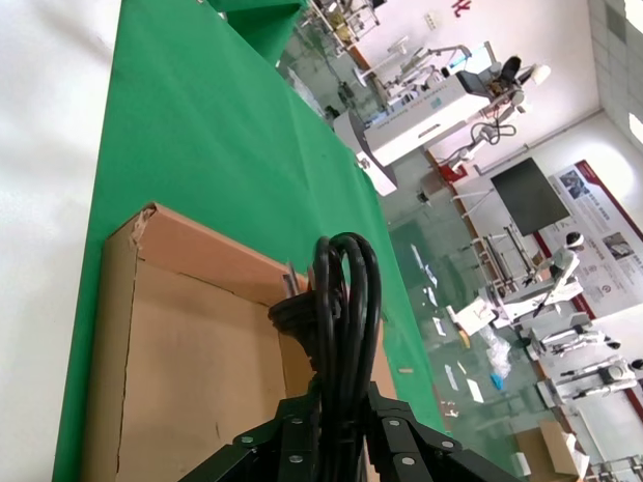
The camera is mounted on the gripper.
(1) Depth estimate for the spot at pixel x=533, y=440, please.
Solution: Roughly 352.4 centimetres.
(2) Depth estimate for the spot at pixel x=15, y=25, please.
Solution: Roughly 28.1 centimetres.
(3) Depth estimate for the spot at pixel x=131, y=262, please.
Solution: Roughly 23.6 centimetres.
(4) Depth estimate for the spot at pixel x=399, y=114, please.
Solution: Roughly 296.8 centimetres.
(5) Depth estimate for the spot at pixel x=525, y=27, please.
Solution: Roughly 490.4 centimetres.
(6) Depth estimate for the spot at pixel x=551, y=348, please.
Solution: Roughly 565.4 centimetres.
